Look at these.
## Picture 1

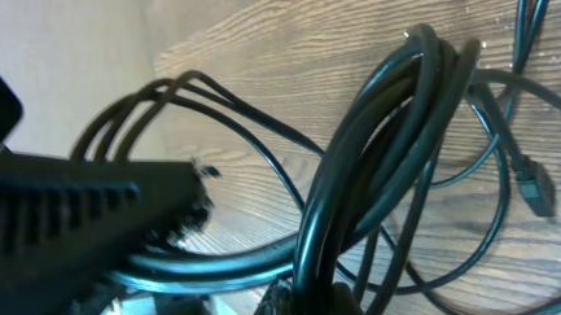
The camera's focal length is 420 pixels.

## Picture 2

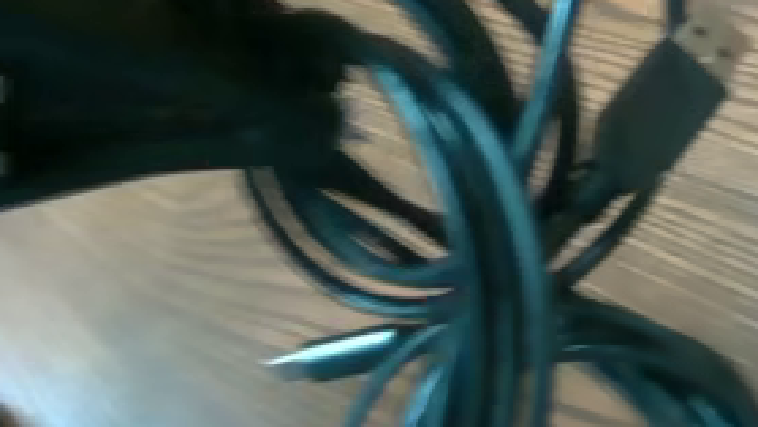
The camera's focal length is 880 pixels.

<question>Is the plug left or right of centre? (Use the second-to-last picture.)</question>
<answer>right</answer>
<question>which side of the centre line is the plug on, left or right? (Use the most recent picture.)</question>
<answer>right</answer>
